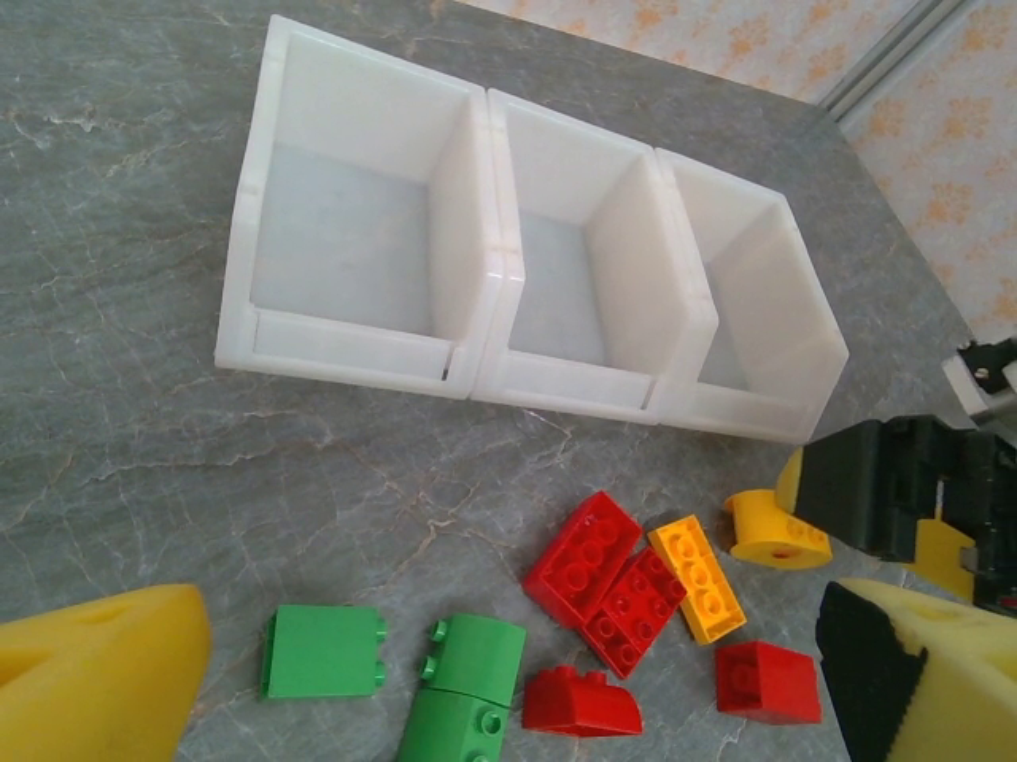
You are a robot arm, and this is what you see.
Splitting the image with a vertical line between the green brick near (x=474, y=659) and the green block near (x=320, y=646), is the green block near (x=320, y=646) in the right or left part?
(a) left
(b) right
(a) left
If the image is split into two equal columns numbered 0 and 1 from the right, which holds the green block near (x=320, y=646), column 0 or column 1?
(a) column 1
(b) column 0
(a) column 1
